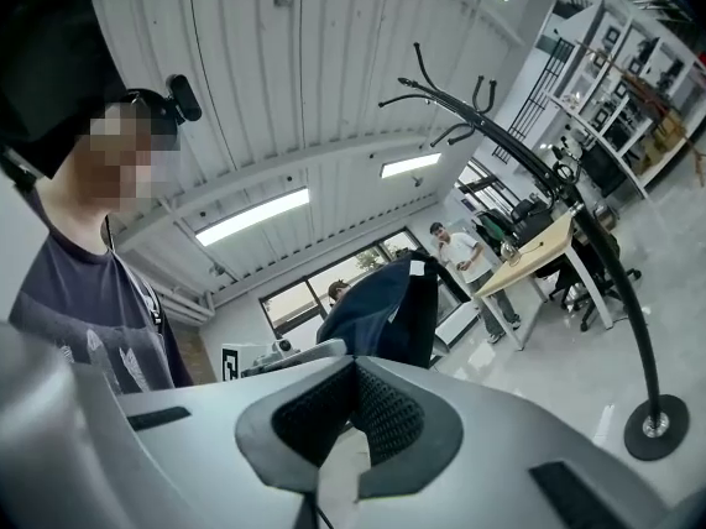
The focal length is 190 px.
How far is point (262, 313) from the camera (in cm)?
320.6
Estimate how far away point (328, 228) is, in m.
3.418
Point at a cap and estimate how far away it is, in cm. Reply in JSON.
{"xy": [380, 302], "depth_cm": 20.2}
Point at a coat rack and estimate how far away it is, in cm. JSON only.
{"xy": [516, 148], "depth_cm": 40.1}
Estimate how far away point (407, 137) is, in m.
2.246
